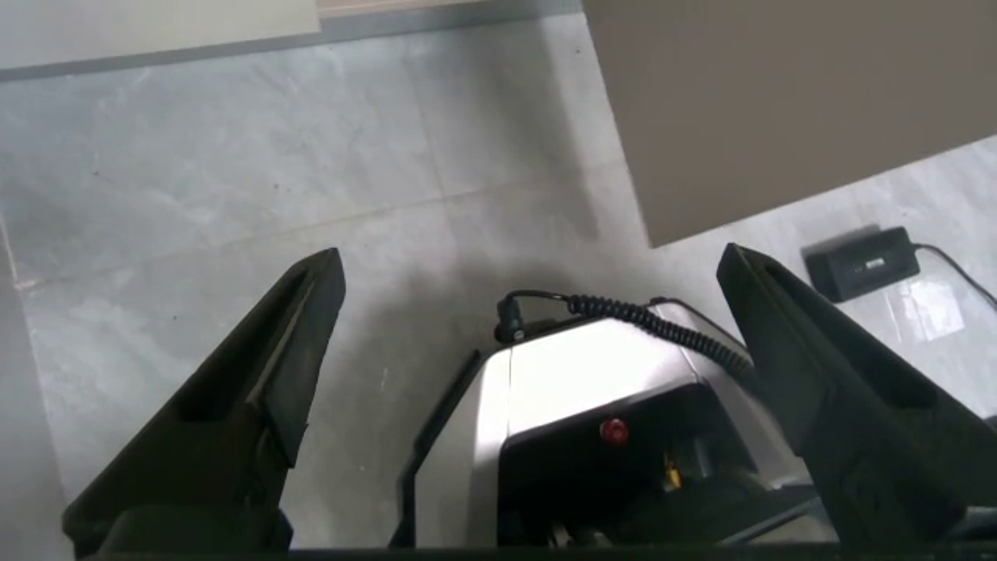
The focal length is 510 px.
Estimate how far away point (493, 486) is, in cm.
51.2
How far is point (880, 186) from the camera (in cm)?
100.0
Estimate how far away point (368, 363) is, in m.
0.736
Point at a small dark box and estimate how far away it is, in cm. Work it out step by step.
Pixel: (857, 267)
Edge pixels: (854, 240), (872, 290)
Apparent span = sqrt((872 - 854)^2 + (290 - 240)^2) = 53 px
Real span ≈ 9.4 cm
Distance = focal length * real span / apparent span = 510 * 9.4 / 53 = 90.5 cm
